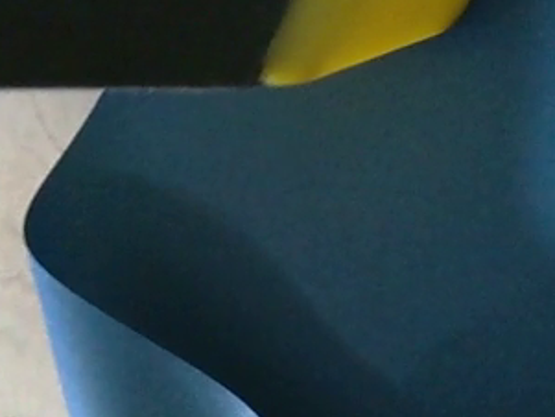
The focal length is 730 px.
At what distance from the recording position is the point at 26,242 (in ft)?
0.419

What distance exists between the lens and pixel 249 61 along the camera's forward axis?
6.2 cm

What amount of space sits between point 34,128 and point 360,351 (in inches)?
3.01

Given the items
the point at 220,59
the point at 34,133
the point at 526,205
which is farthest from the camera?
the point at 34,133

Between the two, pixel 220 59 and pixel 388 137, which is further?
pixel 388 137

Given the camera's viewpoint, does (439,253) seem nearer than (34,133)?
Yes

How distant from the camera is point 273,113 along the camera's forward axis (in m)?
0.097

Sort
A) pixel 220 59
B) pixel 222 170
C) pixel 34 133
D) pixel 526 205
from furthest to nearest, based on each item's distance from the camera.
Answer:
1. pixel 34 133
2. pixel 222 170
3. pixel 526 205
4. pixel 220 59

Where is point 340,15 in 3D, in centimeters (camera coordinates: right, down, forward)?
(0.5, -1.6, 6.3)

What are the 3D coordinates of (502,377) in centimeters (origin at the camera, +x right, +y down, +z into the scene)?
(2.6, 2.0, 8.4)

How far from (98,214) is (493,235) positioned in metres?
0.065

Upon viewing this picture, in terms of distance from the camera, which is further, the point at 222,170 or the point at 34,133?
the point at 34,133

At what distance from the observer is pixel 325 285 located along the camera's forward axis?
93mm

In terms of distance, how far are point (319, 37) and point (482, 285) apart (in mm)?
37

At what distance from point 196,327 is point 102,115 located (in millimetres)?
39

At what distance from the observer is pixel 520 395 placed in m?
0.083

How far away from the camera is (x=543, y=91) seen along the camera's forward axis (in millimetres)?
81

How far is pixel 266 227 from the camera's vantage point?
9.9cm

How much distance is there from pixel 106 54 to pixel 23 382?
97mm

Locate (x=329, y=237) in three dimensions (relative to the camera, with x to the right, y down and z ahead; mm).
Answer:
(7, 4, 93)

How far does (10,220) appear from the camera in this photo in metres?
0.137

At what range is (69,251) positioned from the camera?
0.396 ft

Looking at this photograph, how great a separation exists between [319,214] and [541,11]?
35 mm
